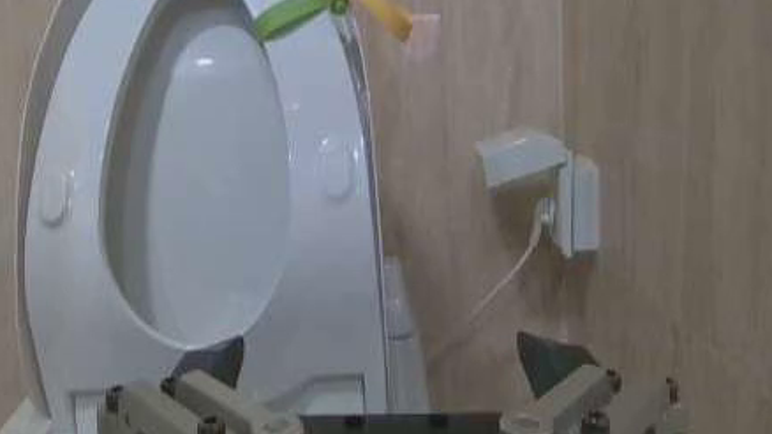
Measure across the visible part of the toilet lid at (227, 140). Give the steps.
Actual size ~ 36.7 cm
Edges: (22, 152), (367, 133)
Apparent size = sqrt((367 - 22)**2 + (152 - 133)**2) = 346 px
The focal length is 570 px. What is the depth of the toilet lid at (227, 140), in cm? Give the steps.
Depth = focal length * actual size / apparent size = 570 * 36.7 / 346 = 60.5 cm
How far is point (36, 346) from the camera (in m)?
0.602
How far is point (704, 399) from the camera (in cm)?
53.7
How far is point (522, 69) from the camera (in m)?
0.909
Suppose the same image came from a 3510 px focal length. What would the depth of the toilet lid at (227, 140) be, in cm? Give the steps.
Depth = focal length * actual size / apparent size = 3510 * 36.7 / 346 = 372.3 cm
